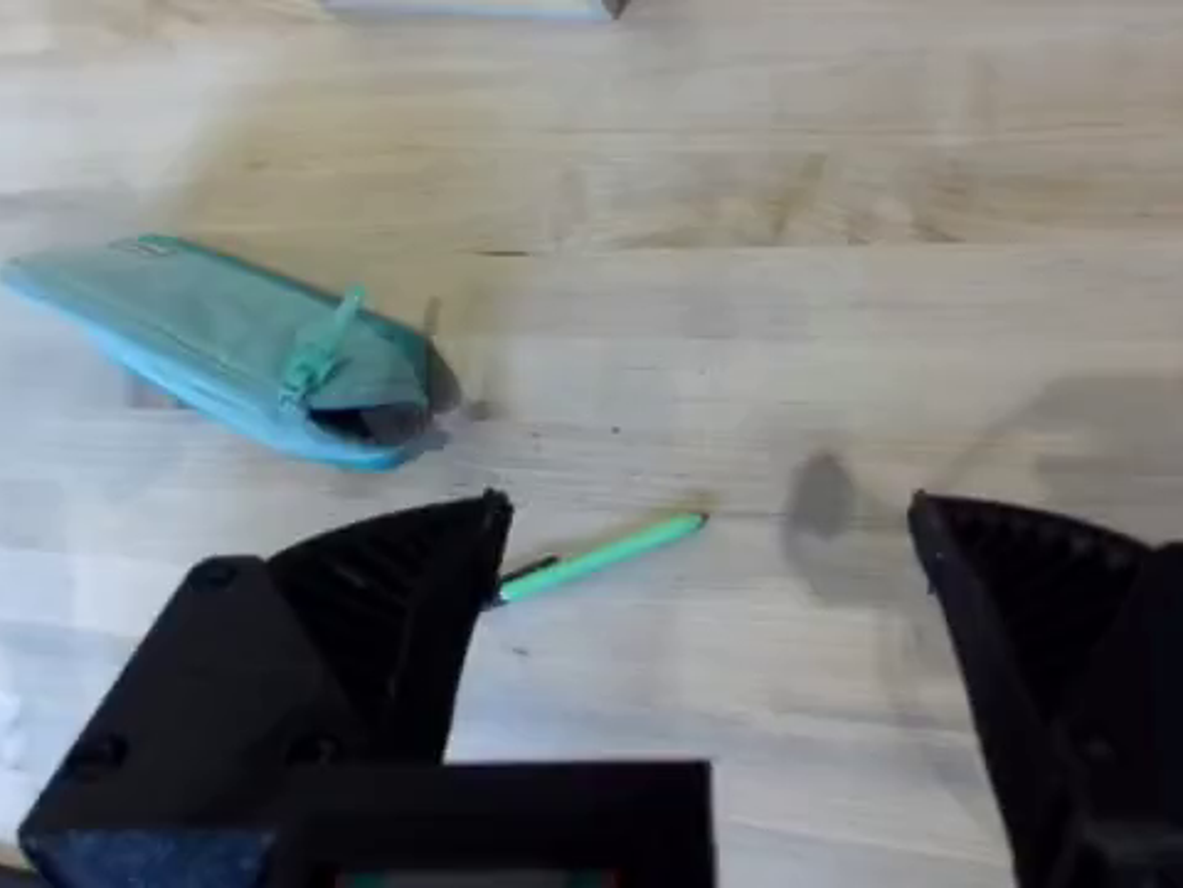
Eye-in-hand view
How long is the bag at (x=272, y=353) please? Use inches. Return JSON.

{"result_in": 8.4}

